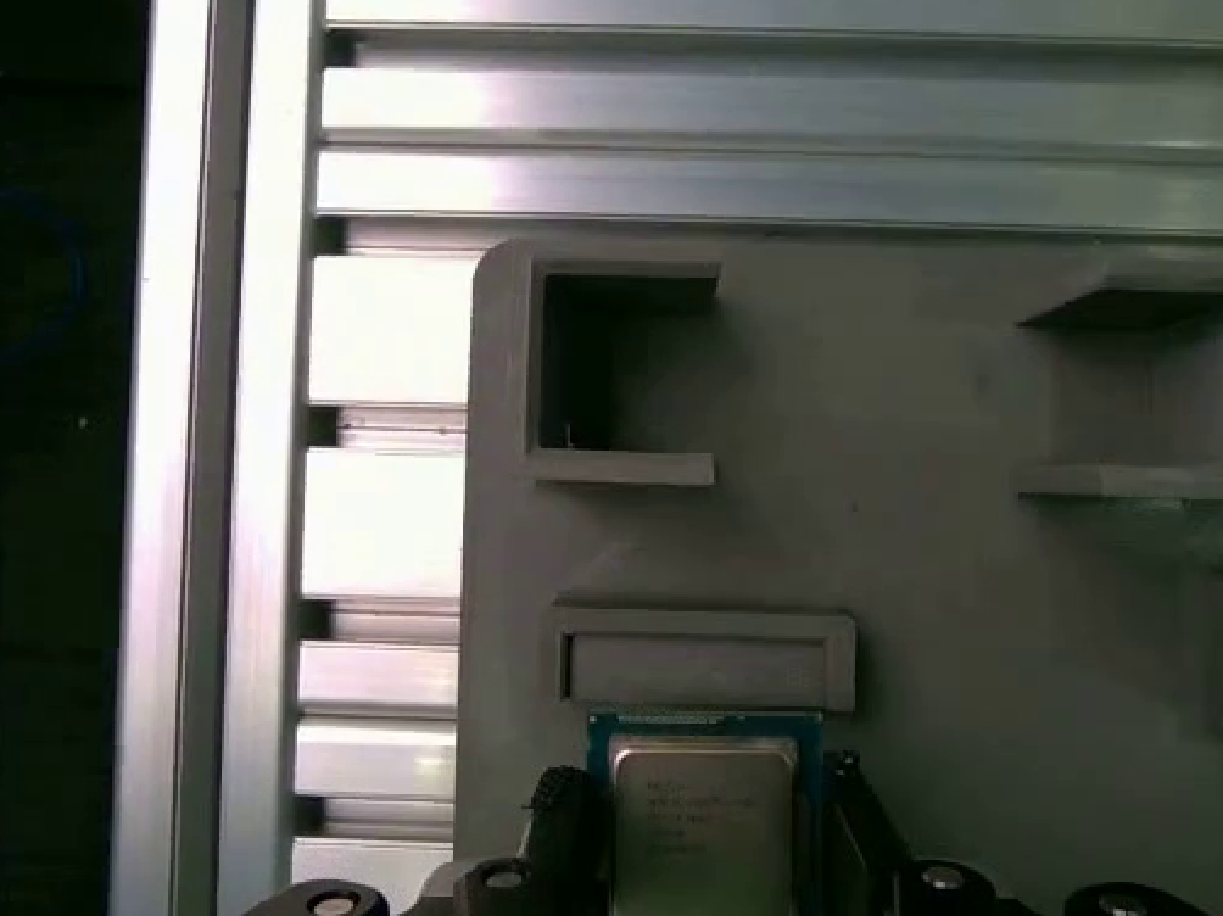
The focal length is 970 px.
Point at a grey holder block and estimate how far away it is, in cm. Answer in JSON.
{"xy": [1175, 354], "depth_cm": 17.8}
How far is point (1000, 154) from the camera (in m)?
0.200
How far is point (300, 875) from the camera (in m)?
0.197
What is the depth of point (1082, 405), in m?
0.189
